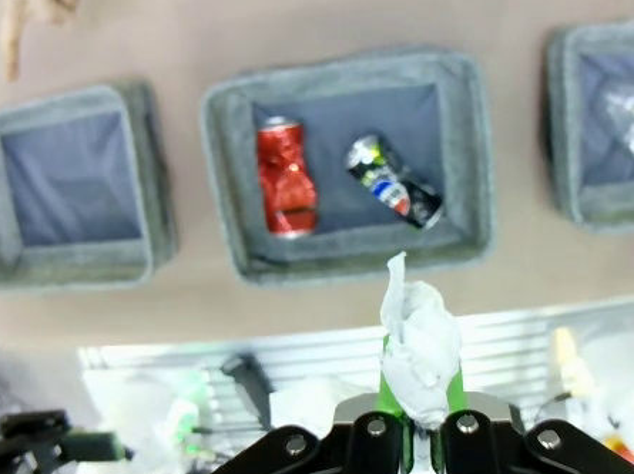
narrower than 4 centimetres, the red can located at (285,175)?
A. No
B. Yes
A
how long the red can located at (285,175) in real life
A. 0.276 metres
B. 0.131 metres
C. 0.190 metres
B
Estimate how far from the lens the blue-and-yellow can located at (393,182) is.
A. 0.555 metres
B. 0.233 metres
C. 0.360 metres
A
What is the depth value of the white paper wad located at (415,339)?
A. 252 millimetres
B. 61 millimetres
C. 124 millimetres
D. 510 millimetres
C
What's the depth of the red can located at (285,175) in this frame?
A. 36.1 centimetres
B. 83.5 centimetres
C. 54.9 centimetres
C
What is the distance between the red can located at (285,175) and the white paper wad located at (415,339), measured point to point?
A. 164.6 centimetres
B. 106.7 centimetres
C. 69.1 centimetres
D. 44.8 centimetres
D
